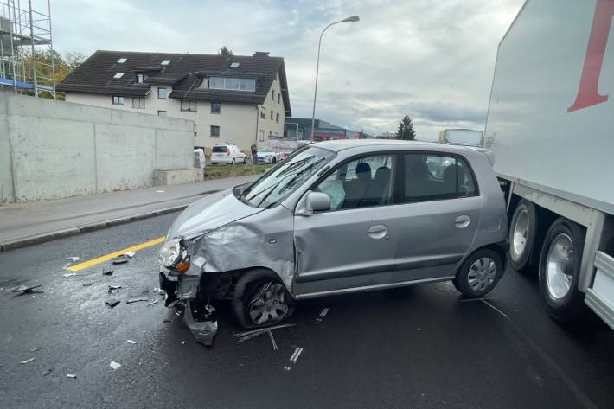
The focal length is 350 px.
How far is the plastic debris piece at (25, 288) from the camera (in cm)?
410.2
